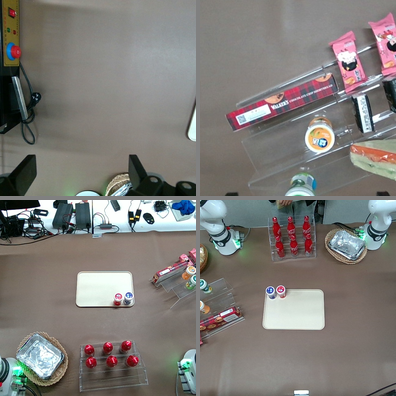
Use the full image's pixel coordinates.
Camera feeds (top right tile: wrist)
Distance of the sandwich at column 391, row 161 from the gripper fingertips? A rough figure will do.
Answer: about 26 cm
